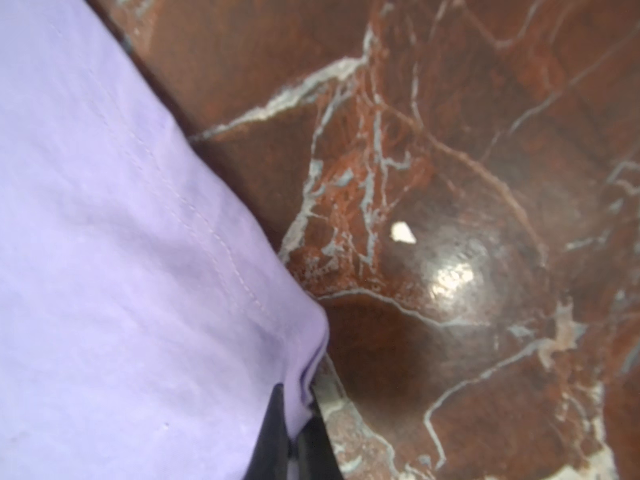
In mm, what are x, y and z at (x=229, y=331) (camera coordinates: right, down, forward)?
(-33, 31, 95)

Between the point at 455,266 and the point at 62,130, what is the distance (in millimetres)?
133

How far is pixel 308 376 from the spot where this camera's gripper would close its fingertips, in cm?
1.0

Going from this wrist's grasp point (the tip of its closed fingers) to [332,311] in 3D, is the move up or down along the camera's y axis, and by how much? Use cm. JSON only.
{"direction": "up", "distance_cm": 2.9}

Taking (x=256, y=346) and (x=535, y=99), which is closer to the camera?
(x=535, y=99)

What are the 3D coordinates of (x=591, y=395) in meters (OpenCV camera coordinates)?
(0.078, 0.042, 0.088)

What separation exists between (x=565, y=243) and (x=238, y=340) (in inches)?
3.98

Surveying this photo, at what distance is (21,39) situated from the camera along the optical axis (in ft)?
0.255

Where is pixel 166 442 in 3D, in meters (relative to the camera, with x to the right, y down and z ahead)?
(-0.064, 0.079, 0.105)

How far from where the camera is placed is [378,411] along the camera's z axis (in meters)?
0.097

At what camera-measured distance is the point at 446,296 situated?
3.38 inches

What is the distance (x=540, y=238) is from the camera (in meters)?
0.080

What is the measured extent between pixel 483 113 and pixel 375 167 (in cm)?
2.9

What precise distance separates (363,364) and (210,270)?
60mm

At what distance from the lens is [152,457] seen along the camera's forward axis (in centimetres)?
10.7

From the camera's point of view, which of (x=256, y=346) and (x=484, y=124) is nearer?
(x=484, y=124)

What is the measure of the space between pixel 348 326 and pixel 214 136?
2.85 inches

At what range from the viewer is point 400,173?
0.080m

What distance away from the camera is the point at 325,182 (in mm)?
82

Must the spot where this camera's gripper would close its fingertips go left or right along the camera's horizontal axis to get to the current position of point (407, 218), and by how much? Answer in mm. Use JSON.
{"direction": "right", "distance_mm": 37}

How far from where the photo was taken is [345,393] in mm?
97

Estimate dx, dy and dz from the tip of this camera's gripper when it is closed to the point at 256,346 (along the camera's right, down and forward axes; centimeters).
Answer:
(-1.1, -1.5, 0.2)

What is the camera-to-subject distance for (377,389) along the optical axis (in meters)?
0.095

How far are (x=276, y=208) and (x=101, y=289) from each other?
0.072 meters
